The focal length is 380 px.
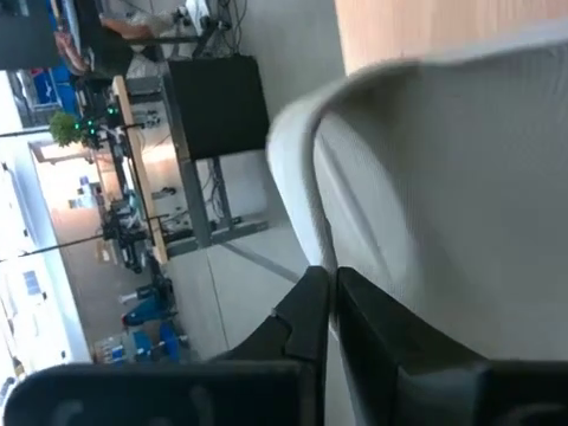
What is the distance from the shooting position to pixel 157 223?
8.605 feet

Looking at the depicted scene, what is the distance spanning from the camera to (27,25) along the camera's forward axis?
2.337 meters

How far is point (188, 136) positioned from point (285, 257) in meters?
1.095

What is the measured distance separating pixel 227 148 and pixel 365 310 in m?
2.405

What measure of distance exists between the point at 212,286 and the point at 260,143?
240.2 cm

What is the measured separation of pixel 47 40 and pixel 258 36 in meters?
1.299

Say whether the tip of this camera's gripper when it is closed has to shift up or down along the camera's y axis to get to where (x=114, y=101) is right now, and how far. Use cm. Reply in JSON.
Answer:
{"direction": "up", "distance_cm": 75.7}

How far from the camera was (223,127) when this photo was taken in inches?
94.14

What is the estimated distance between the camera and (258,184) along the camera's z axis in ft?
9.524

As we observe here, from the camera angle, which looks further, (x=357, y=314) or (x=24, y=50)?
(x=24, y=50)

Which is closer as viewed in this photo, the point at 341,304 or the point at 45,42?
the point at 341,304

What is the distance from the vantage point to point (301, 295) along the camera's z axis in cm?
8.5

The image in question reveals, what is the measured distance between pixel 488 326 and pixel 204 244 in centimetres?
273.7

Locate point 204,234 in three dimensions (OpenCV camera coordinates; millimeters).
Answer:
(-573, 159, 2777)

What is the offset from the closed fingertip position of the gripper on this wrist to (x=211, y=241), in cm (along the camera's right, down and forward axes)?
(-54.1, 19.2, 269.8)

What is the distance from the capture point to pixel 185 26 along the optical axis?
3015 mm

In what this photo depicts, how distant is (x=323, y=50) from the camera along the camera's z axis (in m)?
1.882

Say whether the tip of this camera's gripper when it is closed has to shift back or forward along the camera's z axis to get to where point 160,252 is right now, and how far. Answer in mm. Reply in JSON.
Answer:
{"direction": "forward", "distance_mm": 2500}

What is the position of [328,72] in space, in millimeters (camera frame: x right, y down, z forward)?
(221, -694, 1896)

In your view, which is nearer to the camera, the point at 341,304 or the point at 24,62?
the point at 341,304

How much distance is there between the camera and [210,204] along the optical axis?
9.931 feet

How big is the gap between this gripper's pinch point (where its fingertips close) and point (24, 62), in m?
2.930

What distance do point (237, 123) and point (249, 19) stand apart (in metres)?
0.671

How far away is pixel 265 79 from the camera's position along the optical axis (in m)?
2.439

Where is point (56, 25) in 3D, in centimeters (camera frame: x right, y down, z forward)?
(-140.9, -116.1, 240.4)
